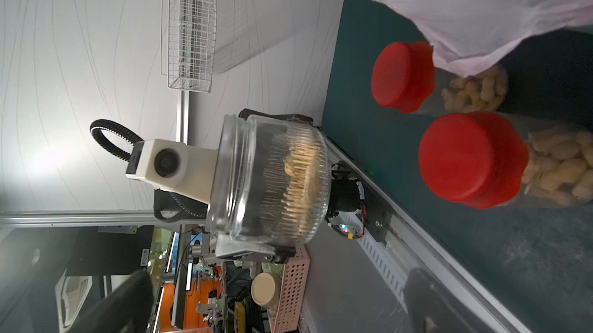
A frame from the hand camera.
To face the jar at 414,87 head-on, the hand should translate 0.136 m to the right and 0.014 m up.
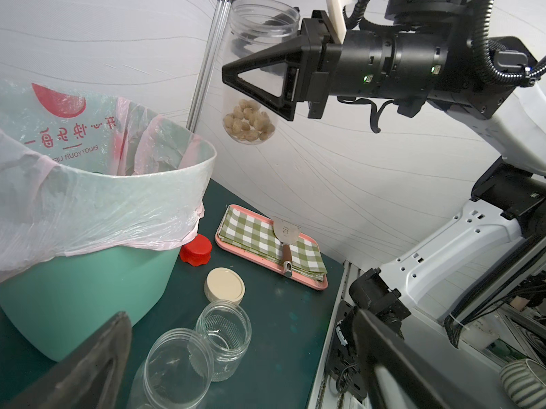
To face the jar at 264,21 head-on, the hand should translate 0.020 m to the right and 0.125 m up.
